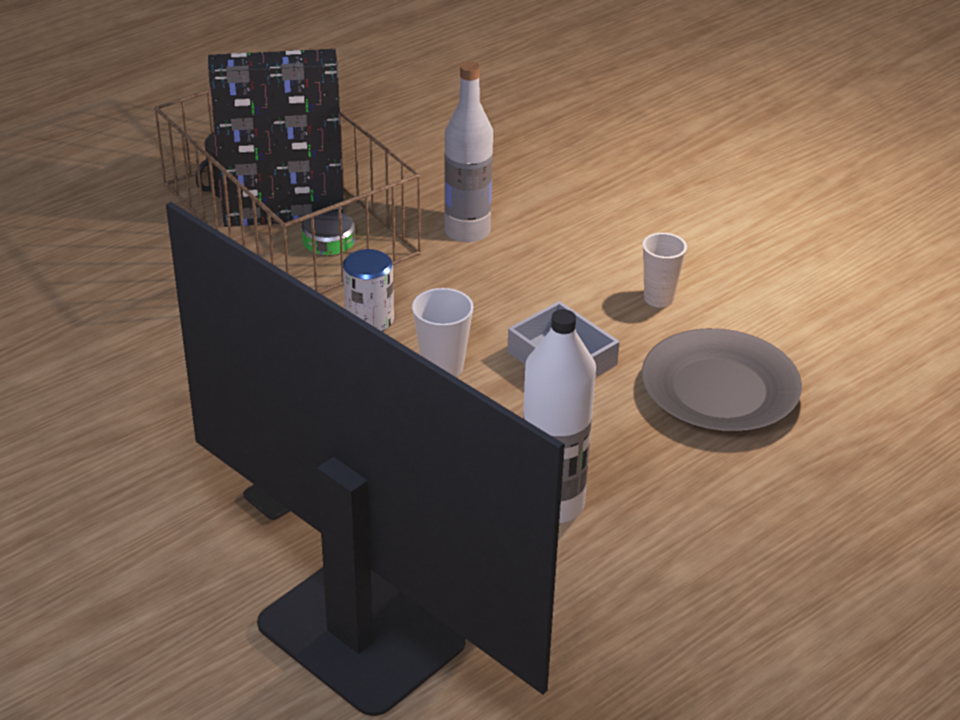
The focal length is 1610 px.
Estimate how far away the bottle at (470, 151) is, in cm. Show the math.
True size ~ 7.4 cm
Endpoints: (445, 150), (492, 152)
Size in pixels = sqrt((492 - 445)**2 + (152 - 150)**2) = 47 px
Distance = focal length * true size / size in pixels = 1610 * 7.4 / 47 = 253.5 cm
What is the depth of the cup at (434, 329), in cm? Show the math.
True size ~ 7.7 cm
Endpoints: (415, 326), (468, 335)
Size in pixels = sqrt((468 - 415)**2 + (335 - 326)**2) = 54 px
Distance = focal length * true size / size in pixels = 1610 * 7.7 / 54 = 229.6 cm
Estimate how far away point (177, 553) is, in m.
2.068
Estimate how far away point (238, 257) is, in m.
1.749
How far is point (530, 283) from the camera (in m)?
2.533
